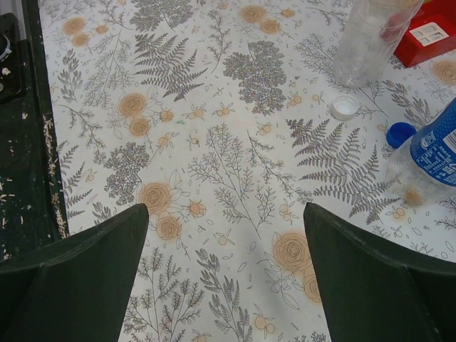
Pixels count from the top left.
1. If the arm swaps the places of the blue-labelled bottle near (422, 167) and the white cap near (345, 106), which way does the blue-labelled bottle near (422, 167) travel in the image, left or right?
left
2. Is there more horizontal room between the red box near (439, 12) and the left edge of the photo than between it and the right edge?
yes
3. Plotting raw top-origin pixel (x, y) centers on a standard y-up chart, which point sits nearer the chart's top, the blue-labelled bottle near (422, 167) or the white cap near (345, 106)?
the blue-labelled bottle
